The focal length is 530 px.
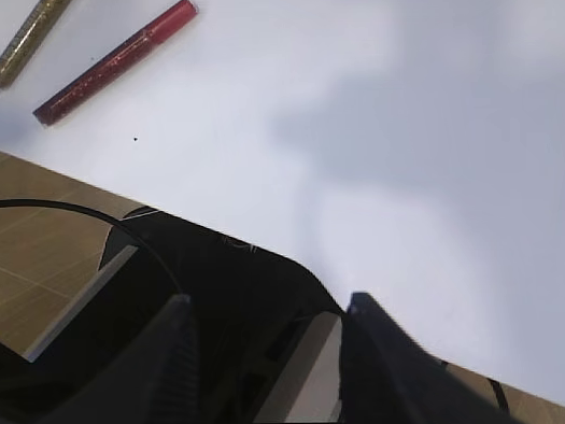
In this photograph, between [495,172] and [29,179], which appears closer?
[495,172]

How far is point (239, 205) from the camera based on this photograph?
0.337m

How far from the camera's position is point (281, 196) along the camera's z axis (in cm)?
33.1

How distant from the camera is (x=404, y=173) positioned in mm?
315

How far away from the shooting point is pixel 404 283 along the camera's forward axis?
1.046ft

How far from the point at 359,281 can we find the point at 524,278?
0.301ft

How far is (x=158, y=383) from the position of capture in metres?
0.084

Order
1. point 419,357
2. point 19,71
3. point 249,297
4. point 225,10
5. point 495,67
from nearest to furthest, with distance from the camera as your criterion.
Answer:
point 419,357
point 495,67
point 225,10
point 19,71
point 249,297

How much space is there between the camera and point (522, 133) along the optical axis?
301 mm

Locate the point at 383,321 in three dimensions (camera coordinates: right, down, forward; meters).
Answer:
(0.020, 0.021, 0.103)

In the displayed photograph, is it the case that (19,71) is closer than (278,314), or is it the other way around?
(19,71)

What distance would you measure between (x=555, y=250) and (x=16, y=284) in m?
1.257

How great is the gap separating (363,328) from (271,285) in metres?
0.778

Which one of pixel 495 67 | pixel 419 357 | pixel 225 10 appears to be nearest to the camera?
pixel 419 357

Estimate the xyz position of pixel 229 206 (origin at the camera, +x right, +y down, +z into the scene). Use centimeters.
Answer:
(-3.4, -0.4, 33.9)

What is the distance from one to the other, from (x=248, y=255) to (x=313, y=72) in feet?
2.022

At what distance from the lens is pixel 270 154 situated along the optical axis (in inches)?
13.05

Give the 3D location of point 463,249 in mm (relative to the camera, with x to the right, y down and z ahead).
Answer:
(105, 21, 311)

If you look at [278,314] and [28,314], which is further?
[28,314]

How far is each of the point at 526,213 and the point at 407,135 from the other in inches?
3.13

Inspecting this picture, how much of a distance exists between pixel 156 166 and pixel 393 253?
6.39 inches

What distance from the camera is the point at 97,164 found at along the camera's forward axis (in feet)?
1.170

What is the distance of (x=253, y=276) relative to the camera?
86.8 centimetres
